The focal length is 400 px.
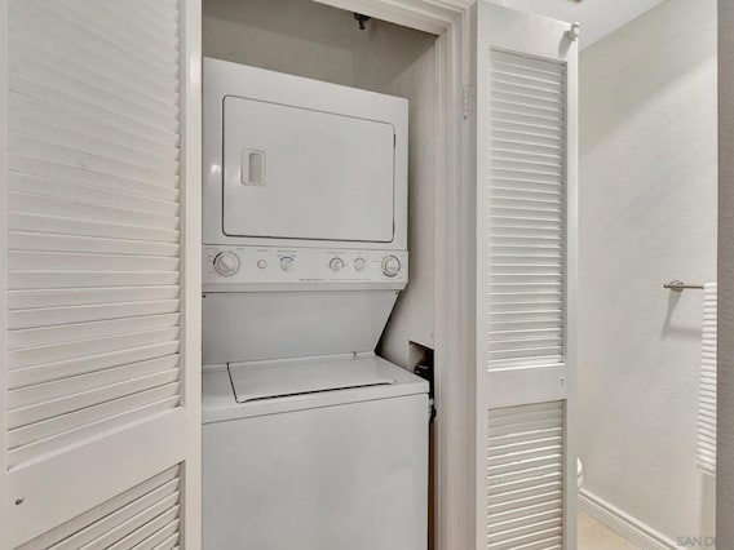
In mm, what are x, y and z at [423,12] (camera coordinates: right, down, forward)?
(187, -879, 1341)

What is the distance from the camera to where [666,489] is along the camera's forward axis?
1.87 metres

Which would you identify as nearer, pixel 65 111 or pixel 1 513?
pixel 1 513

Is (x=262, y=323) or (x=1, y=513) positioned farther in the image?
(x=262, y=323)

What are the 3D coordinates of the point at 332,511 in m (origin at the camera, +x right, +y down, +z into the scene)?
(-0.11, 0.76, 1.28)

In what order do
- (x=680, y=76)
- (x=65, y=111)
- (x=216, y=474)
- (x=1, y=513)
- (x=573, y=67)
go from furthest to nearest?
(x=680, y=76), (x=573, y=67), (x=216, y=474), (x=65, y=111), (x=1, y=513)

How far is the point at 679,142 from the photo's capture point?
1830 millimetres

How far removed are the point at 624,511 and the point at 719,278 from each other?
2134 millimetres

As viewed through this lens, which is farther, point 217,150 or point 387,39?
point 387,39

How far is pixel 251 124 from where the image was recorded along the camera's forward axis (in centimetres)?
132

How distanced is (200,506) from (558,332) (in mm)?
1269

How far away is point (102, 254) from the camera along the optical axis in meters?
0.78

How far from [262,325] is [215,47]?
1230mm

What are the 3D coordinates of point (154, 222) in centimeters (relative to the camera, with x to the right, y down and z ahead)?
(-47, -12, 88)

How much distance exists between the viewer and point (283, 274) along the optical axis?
138cm

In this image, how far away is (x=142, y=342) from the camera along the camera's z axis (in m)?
0.86

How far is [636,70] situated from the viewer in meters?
2.01

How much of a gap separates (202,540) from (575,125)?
1781 mm

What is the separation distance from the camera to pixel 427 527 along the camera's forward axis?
1.44m

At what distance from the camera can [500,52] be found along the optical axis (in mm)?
1338

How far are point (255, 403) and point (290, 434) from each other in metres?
0.15

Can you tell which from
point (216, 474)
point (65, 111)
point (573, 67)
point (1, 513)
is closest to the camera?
point (1, 513)

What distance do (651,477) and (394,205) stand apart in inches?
71.0
